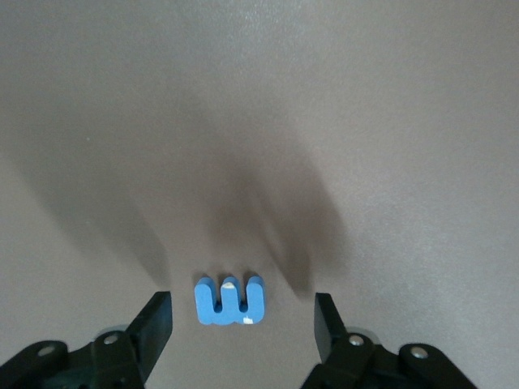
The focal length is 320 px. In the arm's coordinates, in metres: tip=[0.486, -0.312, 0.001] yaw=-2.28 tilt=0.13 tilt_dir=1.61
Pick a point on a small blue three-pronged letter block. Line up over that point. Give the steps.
Small blue three-pronged letter block: at (231, 299)
Where the gripper would land: (242, 315)
Error right in the picture ≈ -0.006 m
Error up in the picture ≈ 0.010 m
Picture right, in the arm's axes = (cos(yaw), sin(yaw)) = (cos(-2.28), sin(-2.28)) = (-0.651, -0.759)
Picture up, in the arm's axes = (-sin(yaw), cos(yaw)) = (0.759, -0.651)
Move = error right × picture right + error up × picture up = -0.006 × (-0.651, -0.759) + 0.010 × (0.759, -0.651) = (0.011, -0.002) m
Goal = tip + move = (0.486, -0.312) + (0.011, -0.002) = (0.497, -0.314) m
Length of the move = √(0.011² + (-0.002)²) = 0.011 m
Lined up already (within 0.02 m)? 0.011 < 0.02, so yes
